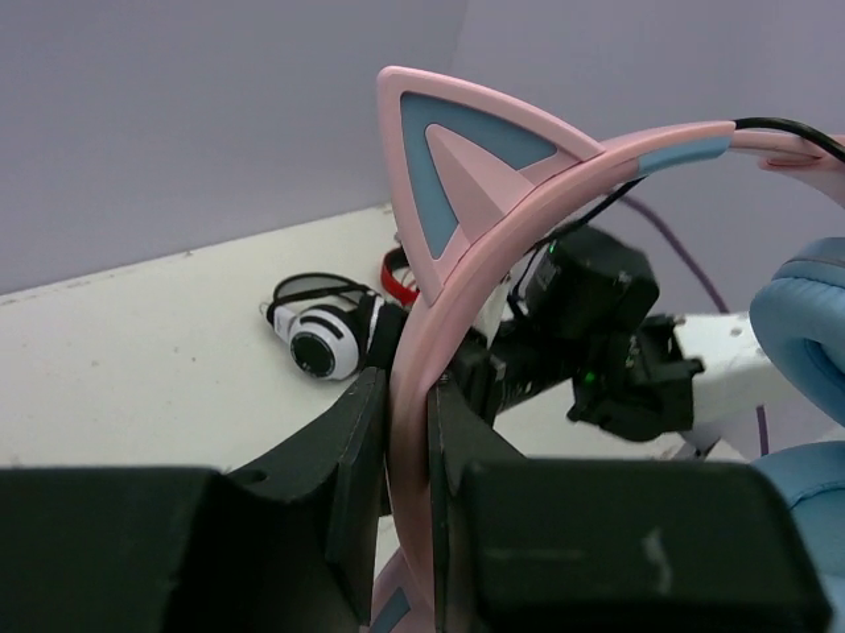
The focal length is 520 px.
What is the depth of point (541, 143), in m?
0.112
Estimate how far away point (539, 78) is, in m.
0.835
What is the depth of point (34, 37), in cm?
50.6
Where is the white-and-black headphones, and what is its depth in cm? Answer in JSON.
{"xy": [336, 342], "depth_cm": 62.6}
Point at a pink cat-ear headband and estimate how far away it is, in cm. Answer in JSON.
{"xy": [485, 168], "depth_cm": 11.2}
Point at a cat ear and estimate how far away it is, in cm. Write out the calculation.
Location: (468, 148)
Edge pixels: (381, 74), (505, 214)
Span in the image = √((505 − 381)² + (214 − 74)²) = 187 px
Actual span ≈ 4.1 cm
Depth = focal length × actual span / span in the image = 520 × 4.1 / 187 = 11.4 cm
